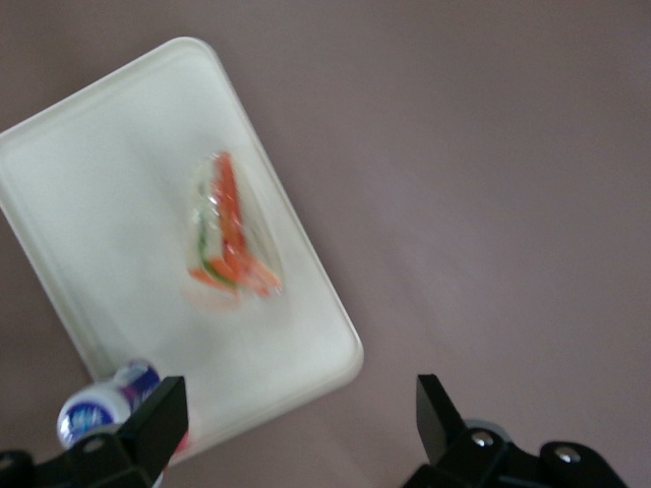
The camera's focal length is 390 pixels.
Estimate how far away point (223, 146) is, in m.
0.392
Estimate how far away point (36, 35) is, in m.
0.391
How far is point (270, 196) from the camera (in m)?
0.394
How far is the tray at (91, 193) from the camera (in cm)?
40.0
